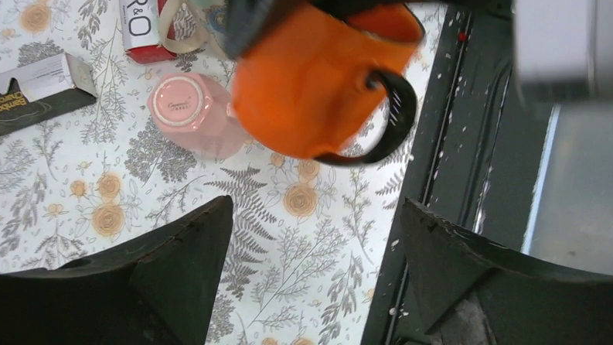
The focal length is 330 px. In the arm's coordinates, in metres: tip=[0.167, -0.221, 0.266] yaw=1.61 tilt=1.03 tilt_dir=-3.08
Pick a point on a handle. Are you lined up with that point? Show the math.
Handle: at (400, 95)
Spot straight below the gripper: (324, 212)
Gap right in the picture ~ 0.035 m
Gap up in the picture ~ 0.043 m
Picture right, in the arm's axes = (cos(yaw), sin(yaw)) = (cos(1.61), sin(1.61)) = (-0.039, 0.999)
Picture up, in the arm's axes = (-sin(yaw), cos(yaw)) = (-0.999, -0.039)
Move = gap right * picture right + gap up * picture up = 0.035 * (-0.039, 0.999) + 0.043 * (-0.999, -0.039) = (-0.044, 0.033) m
Goal = tip + move = (0.167, -0.221) + (-0.044, 0.033) = (0.123, -0.188) m
Length of the move = sqrt((-0.044)**2 + 0.033**2) = 0.055 m
Lined up (within 0.02 m)? 0.055 >= 0.02, so no
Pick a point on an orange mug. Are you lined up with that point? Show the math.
Orange mug: at (316, 74)
Spot straight below the gripper: (324, 212)
Gap right in the picture ~ 0.001 m
Gap up in the picture ~ 0.057 m
Picture right, in the arm's axes = (cos(yaw), sin(yaw)) = (cos(1.61), sin(1.61)) = (-0.039, 0.999)
Picture up, in the arm's axes = (-sin(yaw), cos(yaw)) = (-0.999, -0.039)
Move = gap right * picture right + gap up * picture up = 0.001 * (-0.039, 0.999) + 0.057 * (-0.999, -0.039) = (-0.057, -0.001) m
Goal = tip + move = (0.167, -0.221) + (-0.057, -0.001) = (0.110, -0.222) m
Length of the move = sqrt((-0.057)**2 + (-0.001)**2) = 0.057 m
Lined up (within 0.02 m)? 0.057 >= 0.02, so no
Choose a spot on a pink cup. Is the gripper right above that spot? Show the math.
Pink cup: at (189, 103)
Spot straight below the gripper: (324, 212)
Gap right in the picture ~ -0.124 m
Gap up in the picture ~ 0.098 m
Picture right, in the arm's axes = (cos(yaw), sin(yaw)) = (cos(1.61), sin(1.61)) = (-0.039, 0.999)
Picture up, in the arm's axes = (-sin(yaw), cos(yaw)) = (-0.999, -0.039)
Move = gap right * picture right + gap up * picture up = -0.124 * (-0.039, 0.999) + 0.098 * (-0.999, -0.039) = (-0.093, -0.128) m
Goal = tip + move = (0.167, -0.221) + (-0.093, -0.128) = (0.074, -0.349) m
Length of the move = sqrt((-0.093)**2 + (-0.128)**2) = 0.158 m
Lined up (within 0.02 m)? 0.158 >= 0.02, so no
